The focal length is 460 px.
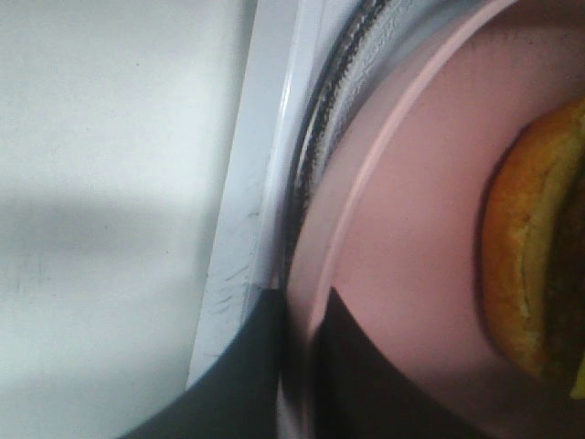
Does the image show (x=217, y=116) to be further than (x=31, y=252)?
Yes

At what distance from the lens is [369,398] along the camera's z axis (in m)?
0.071

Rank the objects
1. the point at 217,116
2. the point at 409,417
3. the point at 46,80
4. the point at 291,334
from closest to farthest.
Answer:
the point at 409,417 < the point at 291,334 < the point at 46,80 < the point at 217,116

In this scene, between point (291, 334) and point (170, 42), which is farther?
point (170, 42)

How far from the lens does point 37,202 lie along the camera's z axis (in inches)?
5.61

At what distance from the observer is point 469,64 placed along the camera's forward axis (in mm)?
143

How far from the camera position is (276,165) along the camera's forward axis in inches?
5.11

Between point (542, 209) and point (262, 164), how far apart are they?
0.092 m

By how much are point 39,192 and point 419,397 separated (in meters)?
0.125

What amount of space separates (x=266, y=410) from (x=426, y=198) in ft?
0.339

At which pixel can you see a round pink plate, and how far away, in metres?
(411,228), 0.151 metres

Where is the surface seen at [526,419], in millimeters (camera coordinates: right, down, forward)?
(90, 83, 176)

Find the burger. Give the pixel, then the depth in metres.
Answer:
(539, 256), 0.149 metres

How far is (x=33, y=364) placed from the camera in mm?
149

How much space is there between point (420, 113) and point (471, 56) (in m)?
0.023

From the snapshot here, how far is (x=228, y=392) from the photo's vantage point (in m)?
0.071

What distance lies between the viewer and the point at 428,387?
0.162m

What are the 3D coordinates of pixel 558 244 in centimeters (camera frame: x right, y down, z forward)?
(8.4, 1.4, 14.7)

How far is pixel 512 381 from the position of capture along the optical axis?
17.5 centimetres
